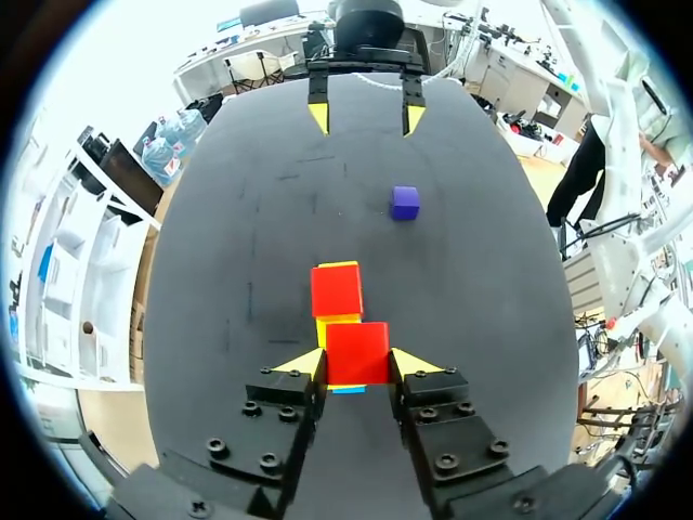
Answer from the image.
If a lamp at the camera lit two equally pale objects, which would get more light, the red cube @ (357, 346) or the purple cube @ (405, 205)?
The red cube.
To make the red cube @ (357, 346) as far from the camera as the purple cube @ (405, 205), which way would the red cube @ (357, 346) need to move, toward the camera or away from the camera?
Away from the camera.
